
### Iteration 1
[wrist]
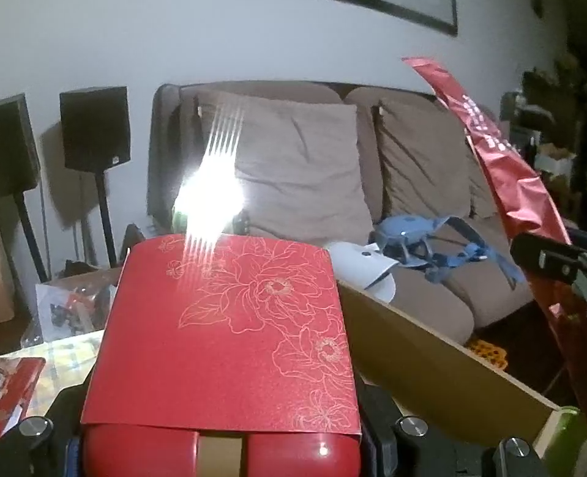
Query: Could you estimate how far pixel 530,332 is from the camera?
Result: 1445 mm.

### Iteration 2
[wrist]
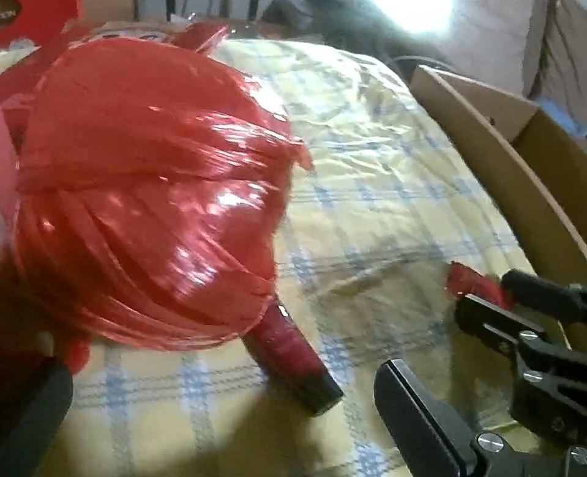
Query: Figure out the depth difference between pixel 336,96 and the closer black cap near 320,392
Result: 169 mm.
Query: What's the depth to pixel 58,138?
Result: 78 mm.
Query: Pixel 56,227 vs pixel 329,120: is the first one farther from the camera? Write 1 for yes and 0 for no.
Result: 0
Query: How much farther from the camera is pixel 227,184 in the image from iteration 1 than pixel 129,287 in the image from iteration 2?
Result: 624 mm.
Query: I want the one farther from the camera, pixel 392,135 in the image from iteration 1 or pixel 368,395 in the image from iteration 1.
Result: Pixel 392,135 in the image from iteration 1.
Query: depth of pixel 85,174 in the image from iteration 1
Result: 1038 mm.
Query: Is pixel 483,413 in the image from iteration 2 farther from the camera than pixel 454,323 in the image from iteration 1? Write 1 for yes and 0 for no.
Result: 0
